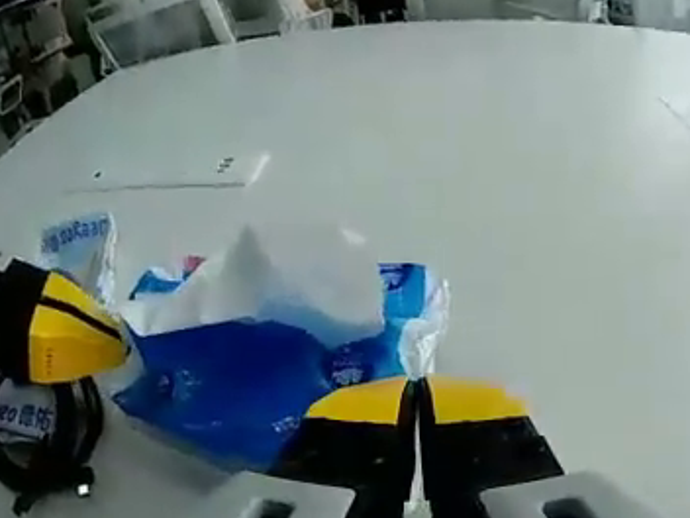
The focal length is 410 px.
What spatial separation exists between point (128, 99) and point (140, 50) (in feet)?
1.52

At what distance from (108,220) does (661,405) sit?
1.466ft

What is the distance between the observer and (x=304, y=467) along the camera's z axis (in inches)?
2.93

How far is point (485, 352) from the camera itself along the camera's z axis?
22.7 cm

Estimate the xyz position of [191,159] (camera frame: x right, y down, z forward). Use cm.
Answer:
(-18.5, -11.0, 45.6)

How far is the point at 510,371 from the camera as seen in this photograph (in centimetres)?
21.4

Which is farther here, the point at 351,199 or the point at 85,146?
the point at 85,146

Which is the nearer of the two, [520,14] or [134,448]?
[134,448]

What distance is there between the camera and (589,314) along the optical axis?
0.741ft

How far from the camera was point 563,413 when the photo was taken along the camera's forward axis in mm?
189

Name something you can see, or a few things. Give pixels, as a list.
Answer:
- black cable coil [20,430]

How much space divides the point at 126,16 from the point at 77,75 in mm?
2874

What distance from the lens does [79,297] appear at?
0.17 metres

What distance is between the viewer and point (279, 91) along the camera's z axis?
1.882 feet

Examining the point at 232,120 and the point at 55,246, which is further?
the point at 232,120

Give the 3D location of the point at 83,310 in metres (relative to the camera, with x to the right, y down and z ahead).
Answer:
(-0.125, 0.030, 0.168)

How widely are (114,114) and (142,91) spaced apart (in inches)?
4.13

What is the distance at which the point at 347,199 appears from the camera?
13.86 inches
